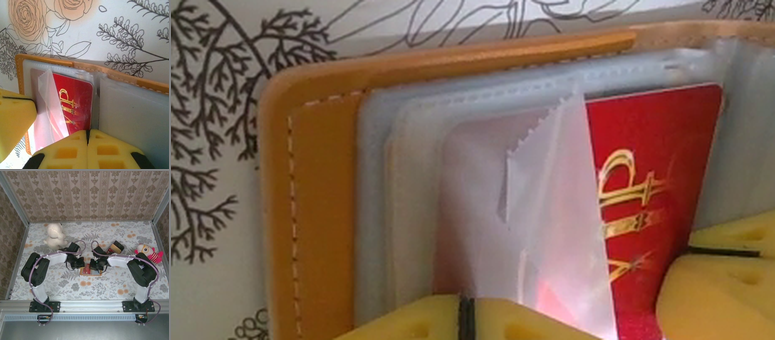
With the gripper as reference, the red credit card seen at (x=658, y=192) sits to the right.
The forward offset of the red credit card seen at (x=658, y=192) from the gripper's fingertips along the gripper's axis is 0.023 m.
